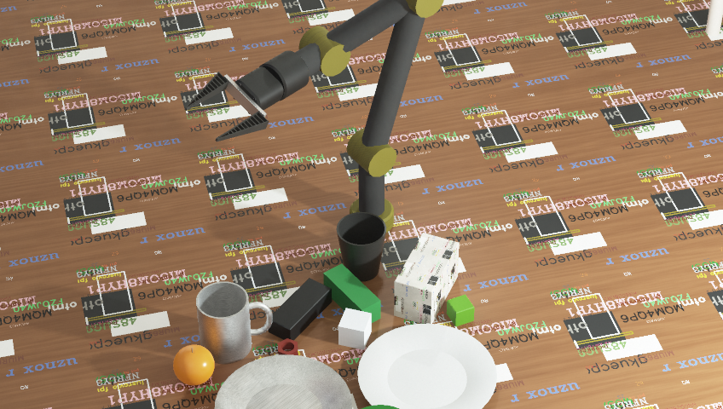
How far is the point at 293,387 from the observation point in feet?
8.54

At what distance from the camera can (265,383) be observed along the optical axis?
2.60 m

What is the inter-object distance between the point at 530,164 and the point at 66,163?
0.85m

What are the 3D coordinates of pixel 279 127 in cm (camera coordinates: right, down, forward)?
(-15.4, -14.5, 309.3)

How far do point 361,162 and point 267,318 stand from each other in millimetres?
319

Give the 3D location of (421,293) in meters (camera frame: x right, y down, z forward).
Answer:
(0.097, 0.144, 2.663)

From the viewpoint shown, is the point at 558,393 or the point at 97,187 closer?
the point at 558,393

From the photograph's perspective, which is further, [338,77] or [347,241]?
[338,77]

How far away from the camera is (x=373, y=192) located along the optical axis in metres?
2.81

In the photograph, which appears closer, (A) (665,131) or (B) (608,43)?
(A) (665,131)

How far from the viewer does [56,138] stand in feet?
10.08

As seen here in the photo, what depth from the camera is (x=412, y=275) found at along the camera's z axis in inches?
105.49

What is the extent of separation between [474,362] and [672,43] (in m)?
0.97

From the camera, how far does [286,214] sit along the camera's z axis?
2.91 meters

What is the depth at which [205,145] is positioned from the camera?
120.29 inches

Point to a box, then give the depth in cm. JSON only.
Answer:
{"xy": [425, 279], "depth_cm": 267.3}

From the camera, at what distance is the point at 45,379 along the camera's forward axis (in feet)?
8.61

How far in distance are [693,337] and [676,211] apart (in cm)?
30.7
